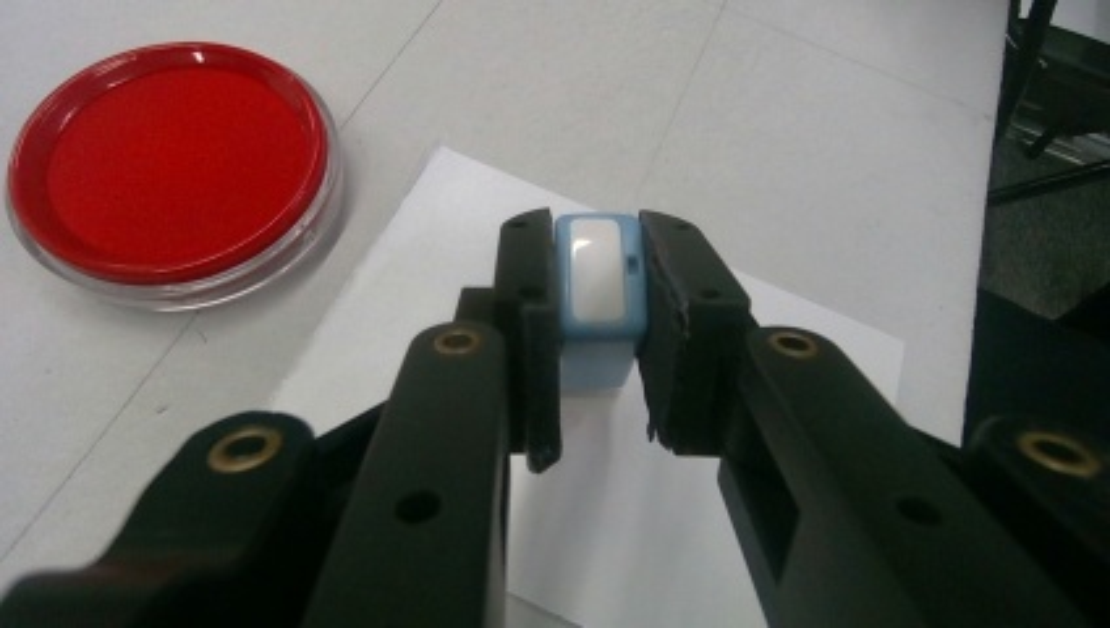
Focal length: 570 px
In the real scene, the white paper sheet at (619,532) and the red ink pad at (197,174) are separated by 142 millimeters, point to point.
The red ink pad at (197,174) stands 15 millimeters high.
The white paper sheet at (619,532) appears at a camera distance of 137 millimeters.
